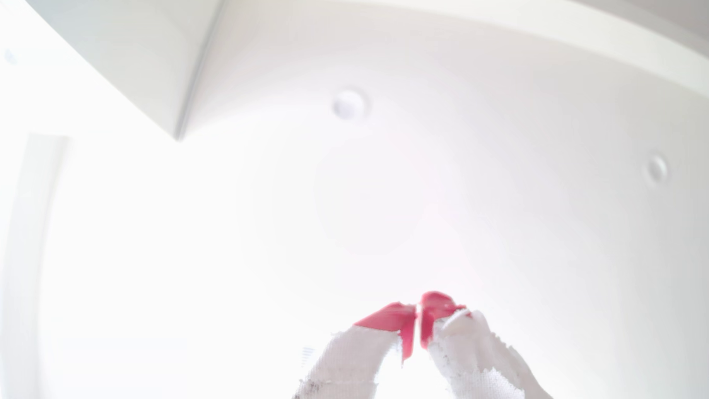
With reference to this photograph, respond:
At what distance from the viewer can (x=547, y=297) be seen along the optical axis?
1.740 feet

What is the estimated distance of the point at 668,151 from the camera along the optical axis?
1.777ft

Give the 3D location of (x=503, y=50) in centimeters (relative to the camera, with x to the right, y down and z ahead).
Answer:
(19.2, -19.7, 57.3)

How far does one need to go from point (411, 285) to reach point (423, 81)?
24.8cm

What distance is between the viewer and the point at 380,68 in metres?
0.57

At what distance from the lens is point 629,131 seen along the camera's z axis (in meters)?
0.55

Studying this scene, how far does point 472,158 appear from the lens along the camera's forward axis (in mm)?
555

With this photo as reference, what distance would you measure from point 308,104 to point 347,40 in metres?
0.10

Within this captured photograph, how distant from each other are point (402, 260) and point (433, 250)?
37mm

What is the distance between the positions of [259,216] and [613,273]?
0.45 m

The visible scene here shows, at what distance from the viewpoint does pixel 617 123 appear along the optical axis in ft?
1.81

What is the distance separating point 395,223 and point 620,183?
0.30m

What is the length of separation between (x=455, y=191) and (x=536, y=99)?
0.17 m

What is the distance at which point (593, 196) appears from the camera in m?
0.54

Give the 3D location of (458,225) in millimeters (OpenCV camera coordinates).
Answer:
(120, 30, 547)

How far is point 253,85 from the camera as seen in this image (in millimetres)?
577

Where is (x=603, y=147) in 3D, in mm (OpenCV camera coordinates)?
(324, -70, 549)

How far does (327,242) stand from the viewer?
21.72 inches
